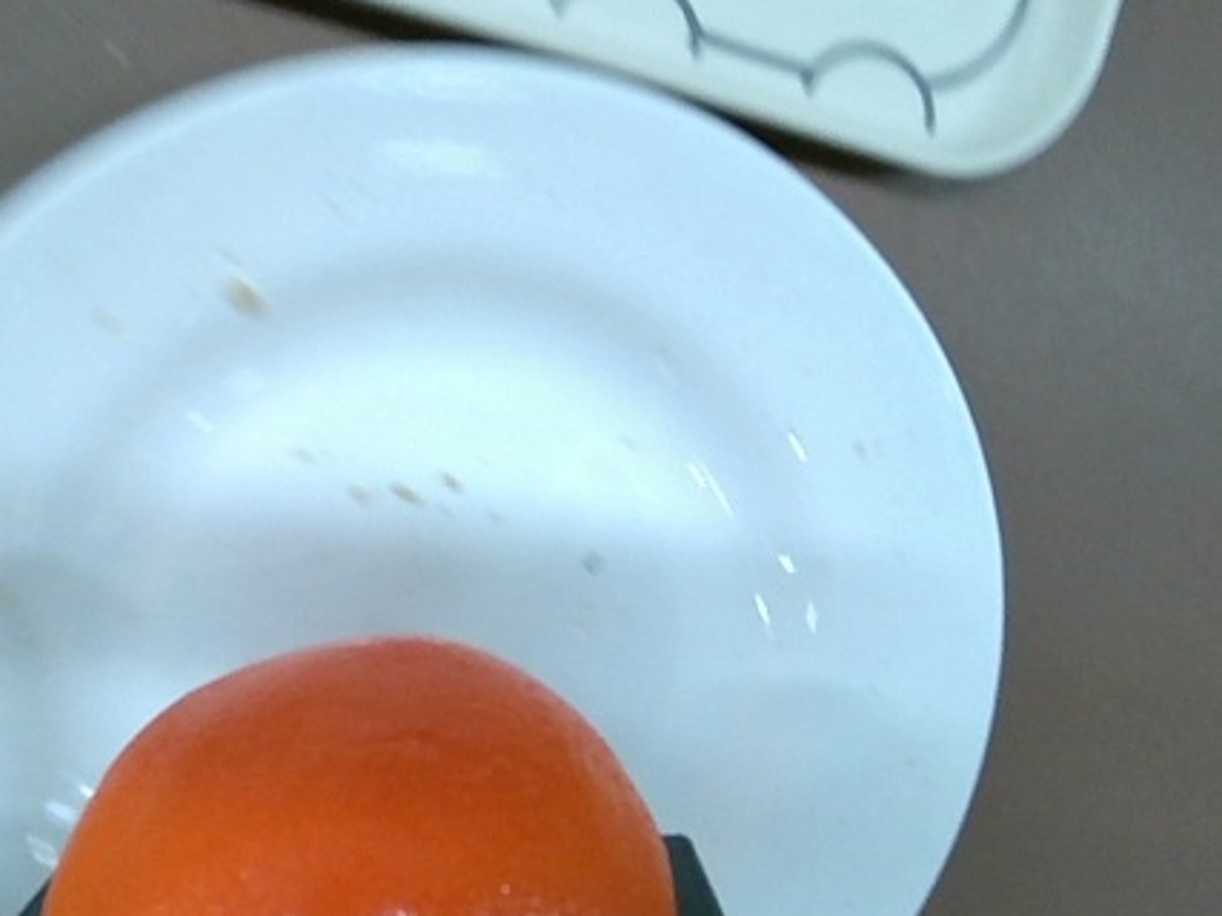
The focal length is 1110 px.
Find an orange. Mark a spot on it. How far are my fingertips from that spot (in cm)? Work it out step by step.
Where the fingertips would meet: at (383, 881), depth ≈ 16.4 cm
Orange: at (364, 891), depth ≈ 10.6 cm
Forward = object depth - fingertip depth = 10.6 - 16.4 = -5.8 cm
Right of the fingertips ≈ 0.2 cm
Down from the fingertips ≈ -2.1 cm
Straight-line distance = √(forward² + right² + down²) = √((-5.8)² + 0.2² + (-2.1)²) = 6.2 cm
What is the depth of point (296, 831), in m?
0.110
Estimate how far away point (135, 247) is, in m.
0.185
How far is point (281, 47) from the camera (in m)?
0.207
